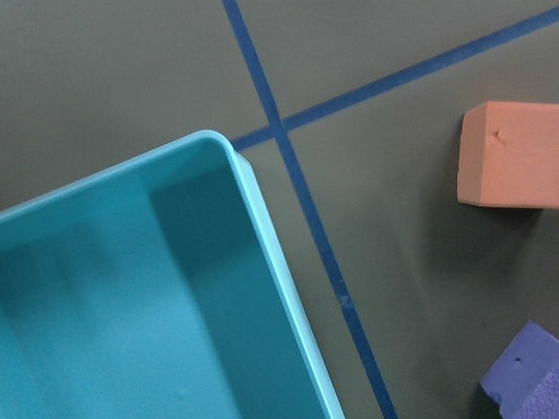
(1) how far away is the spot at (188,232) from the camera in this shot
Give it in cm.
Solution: 36.7 cm
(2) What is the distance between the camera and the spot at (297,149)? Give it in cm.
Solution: 35.6 cm
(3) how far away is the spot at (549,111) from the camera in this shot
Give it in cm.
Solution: 28.1 cm
